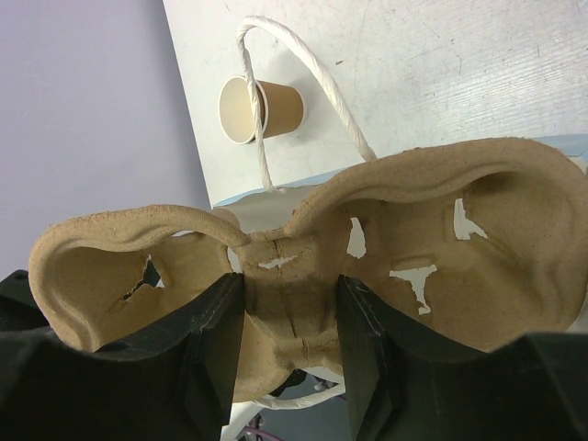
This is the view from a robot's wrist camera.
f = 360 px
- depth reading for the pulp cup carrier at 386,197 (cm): 12.4
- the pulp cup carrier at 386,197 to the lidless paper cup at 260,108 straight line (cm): 36.1
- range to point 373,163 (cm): 11.7
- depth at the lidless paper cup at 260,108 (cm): 45.2
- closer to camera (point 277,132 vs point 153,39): point 277,132
